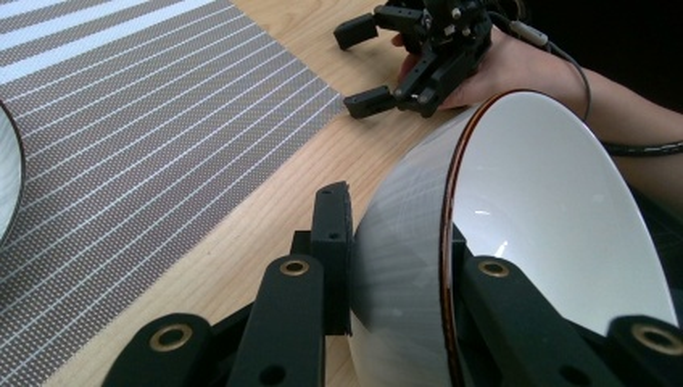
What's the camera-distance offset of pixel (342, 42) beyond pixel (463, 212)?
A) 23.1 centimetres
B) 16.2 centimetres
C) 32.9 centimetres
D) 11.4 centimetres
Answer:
B)
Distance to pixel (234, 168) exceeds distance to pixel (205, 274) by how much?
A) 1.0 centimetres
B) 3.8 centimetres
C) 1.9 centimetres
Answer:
B)
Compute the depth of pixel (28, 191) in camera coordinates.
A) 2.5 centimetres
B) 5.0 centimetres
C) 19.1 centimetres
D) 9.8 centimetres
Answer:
C)
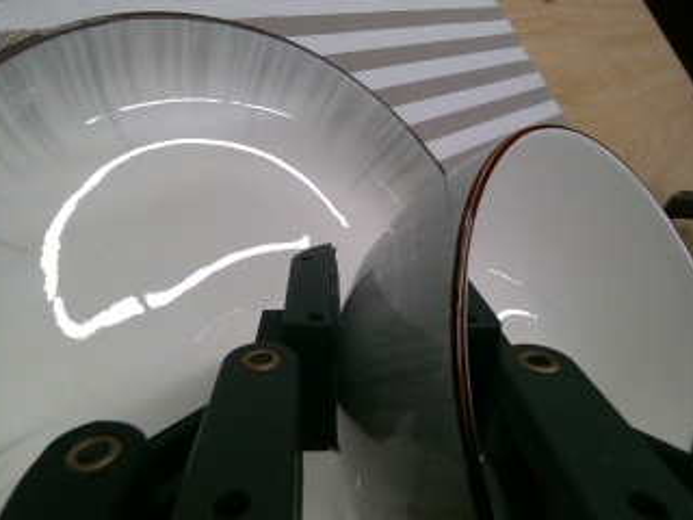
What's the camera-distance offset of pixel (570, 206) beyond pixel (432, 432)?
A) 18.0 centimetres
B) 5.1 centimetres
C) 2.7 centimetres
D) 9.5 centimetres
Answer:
D)
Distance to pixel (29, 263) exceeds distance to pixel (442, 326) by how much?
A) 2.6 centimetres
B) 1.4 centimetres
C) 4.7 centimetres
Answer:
C)
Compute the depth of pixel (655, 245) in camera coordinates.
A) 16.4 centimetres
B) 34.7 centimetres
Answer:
A)
